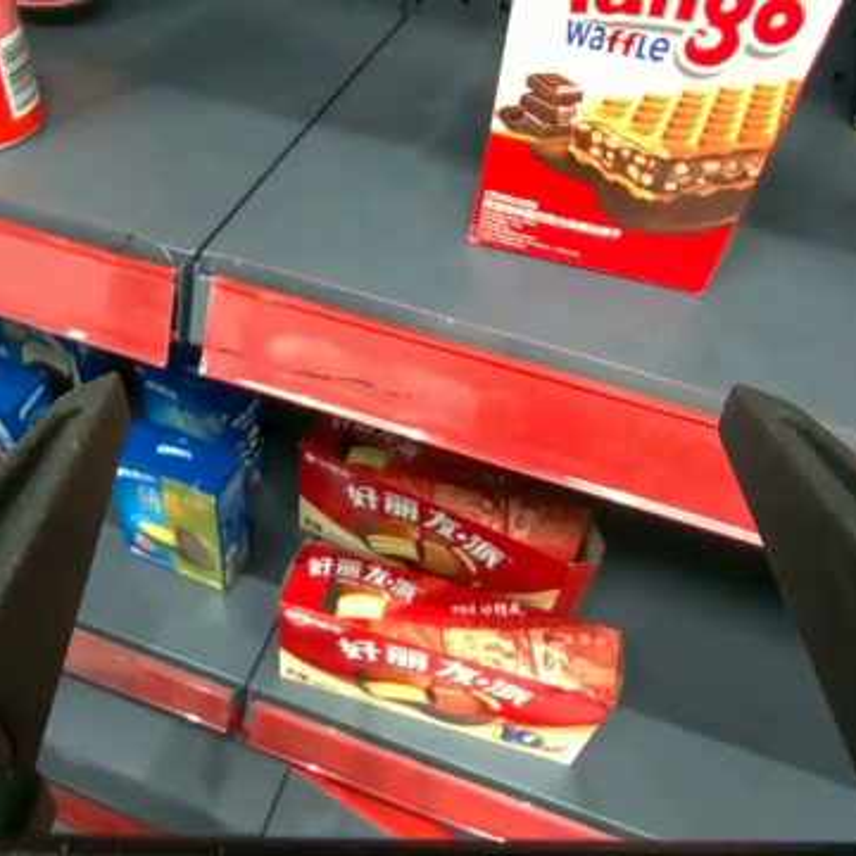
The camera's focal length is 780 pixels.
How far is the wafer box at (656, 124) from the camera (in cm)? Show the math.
Real size ~ 9.8 cm
Edges: (497, 94), (773, 147)
Apparent size = sqrt((773 - 497)**2 + (147 - 94)**2) = 281 px
Distance from the camera = focal length * real size / apparent size = 780 * 9.8 / 281 = 27.2 cm
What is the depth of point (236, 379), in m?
0.317
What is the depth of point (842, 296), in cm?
32.6
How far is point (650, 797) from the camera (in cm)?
59.0
